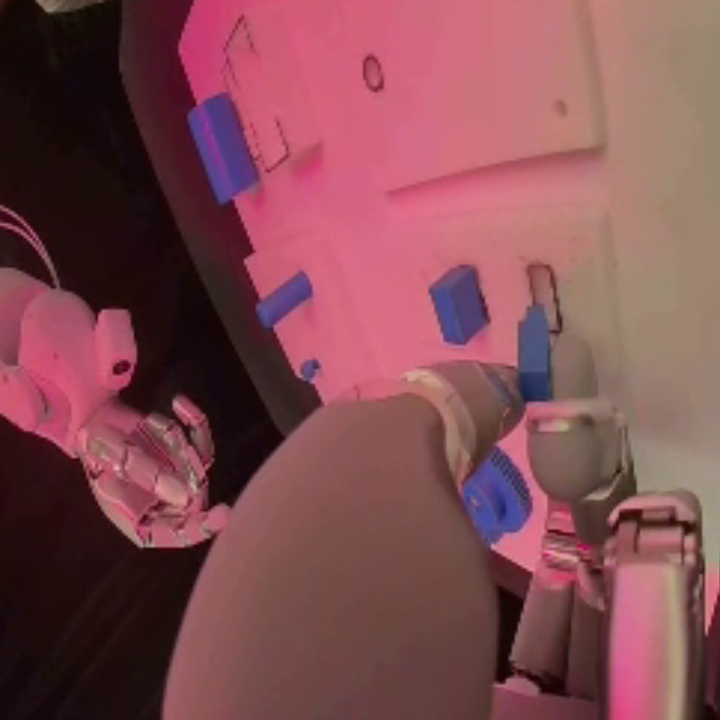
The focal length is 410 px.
1. Could you figure out which of the point at [676, 254] and the point at [477, 343] is farther away? Answer in a sentence.
Given the point at [676, 254] and the point at [477, 343], the farther one from the lens is the point at [477, 343].
2. Need depth of the point at [319, 34] from the camera. Use mm. Answer in a sentence.
Along the camera's viewing axis, the point at [319, 34] is 193 millimetres out.
3. Would you say the point at [468, 188] sits under 350 millimetres away from the camera? Return a boolean.
true
